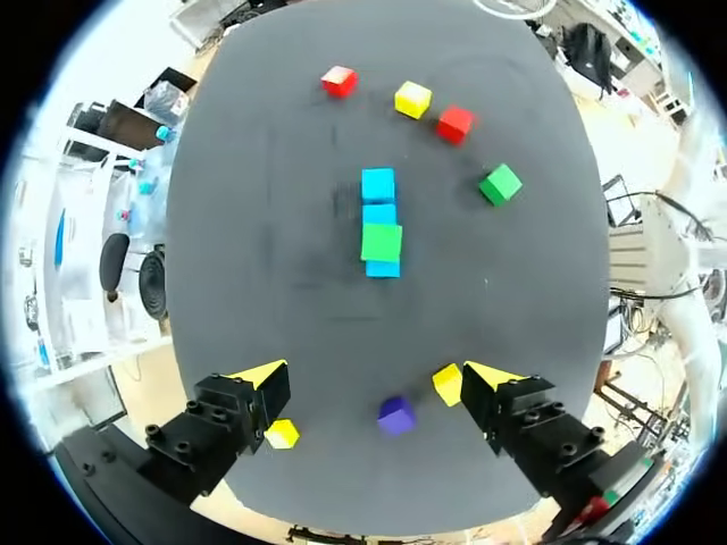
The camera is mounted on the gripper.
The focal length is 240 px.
Question: Looking at this photo, what's the depth of the green cube at pixel x=383, y=241?
A. 35.2 cm
B. 18.9 cm
Answer: B. 18.9 cm

Question: Looking at this photo, what's the depth of point x=181, y=229?
A. 27.0 cm
B. 12.3 cm
Answer: A. 27.0 cm

Question: Looking at this photo, what's the depth of point x=372, y=175?
A. 10.8 cm
B. 21.4 cm
Answer: B. 21.4 cm

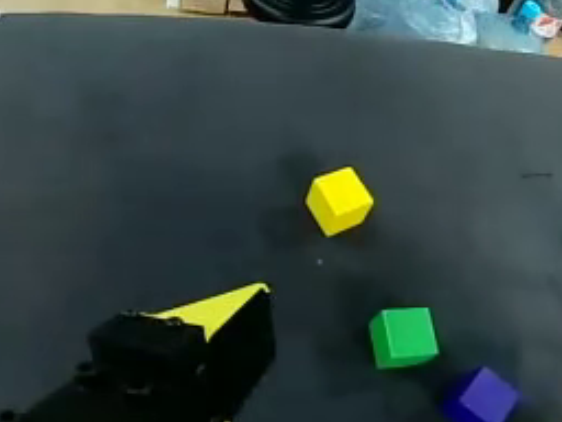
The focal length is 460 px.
Question: Looking at this photo, what's the depth of point x=47, y=174?
A. 6.4 cm
B. 29.9 cm
C. 3.0 cm
D. 13.9 cm
Answer: B. 29.9 cm

Question: Looking at this photo, what's the depth of the yellow cube at pixel x=341, y=198?
A. 12.9 cm
B. 29.7 cm
C. 45.1 cm
D. 19.6 cm
Answer: B. 29.7 cm

Question: Looking at this photo, what's the depth of point x=53, y=236?
A. 160.9 cm
B. 27.9 cm
C. 50.1 cm
D. 89.7 cm
Answer: B. 27.9 cm

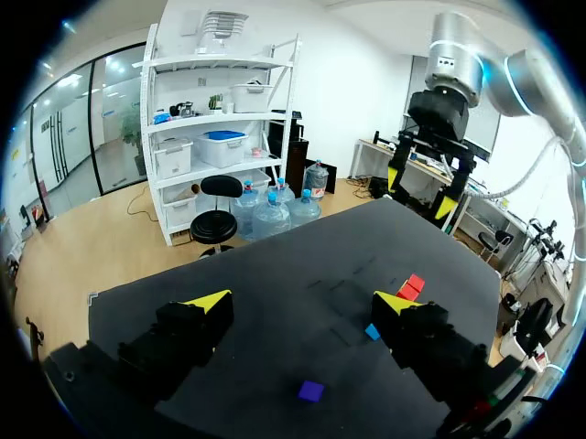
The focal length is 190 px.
Question: Looking at this photo, what's the depth of point x=263, y=146?
A. 346.2 cm
B. 185.6 cm
C. 99.5 cm
Answer: B. 185.6 cm

Question: Looking at this photo, what's the depth of point x=300, y=222?
A. 23.3 cm
B. 42.2 cm
C. 76.7 cm
D. 139.1 cm
Answer: D. 139.1 cm

Question: Looking at this photo, what's the depth of point x=223, y=220?
A. 56.7 cm
B. 169.2 cm
C. 81.7 cm
D. 117.5 cm
Answer: D. 117.5 cm

